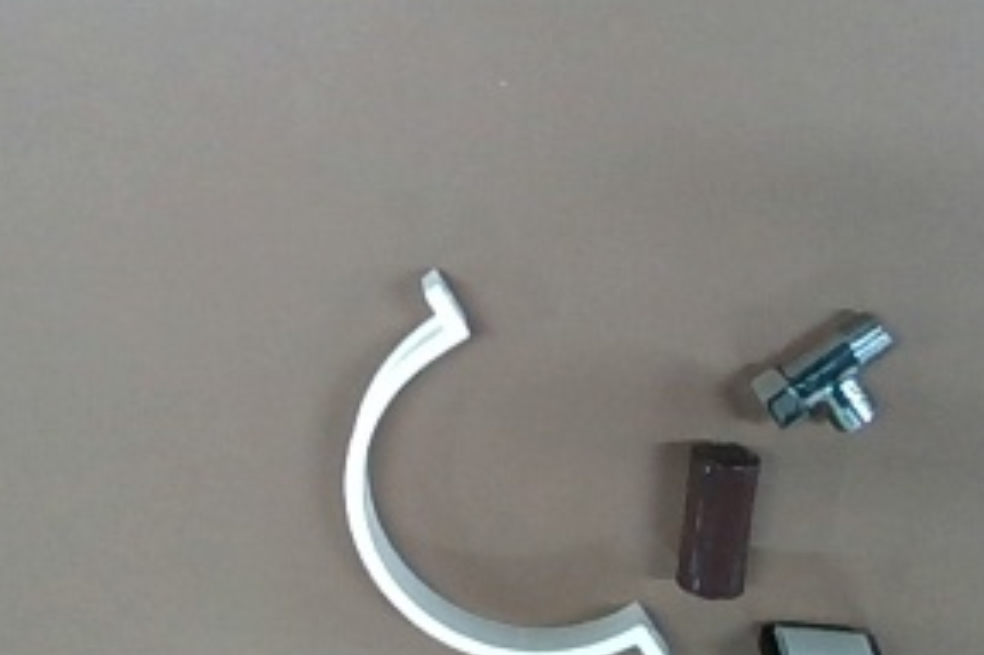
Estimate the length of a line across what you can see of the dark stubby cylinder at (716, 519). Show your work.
Physical span ≈ 6.5 cm
Edge pixels: (708, 594), (726, 444)
Span in pixels = √((726 − 708)² + (594 − 444)²) = 151 px
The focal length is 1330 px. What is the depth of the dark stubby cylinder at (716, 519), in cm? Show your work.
Depth = focal length × physical span ÷ span in pixels = 1330 × 6.5 ÷ 151 = 57.3 cm
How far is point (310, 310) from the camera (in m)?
0.564
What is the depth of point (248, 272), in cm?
56.1
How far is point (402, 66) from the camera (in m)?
0.541
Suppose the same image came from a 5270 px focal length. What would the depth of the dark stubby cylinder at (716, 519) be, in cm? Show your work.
Depth = focal length × physical span ÷ span in pixels = 5270 × 6.5 ÷ 151 = 226.9 cm
